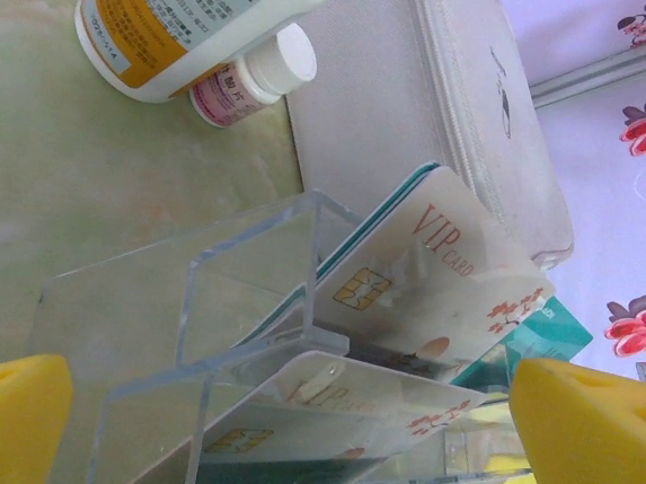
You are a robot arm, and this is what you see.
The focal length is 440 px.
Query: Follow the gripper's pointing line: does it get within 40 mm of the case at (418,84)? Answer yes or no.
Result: No
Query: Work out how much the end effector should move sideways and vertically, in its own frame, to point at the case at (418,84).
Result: Right: 56 mm, up: 26 mm
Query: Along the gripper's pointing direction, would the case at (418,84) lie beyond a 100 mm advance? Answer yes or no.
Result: Yes
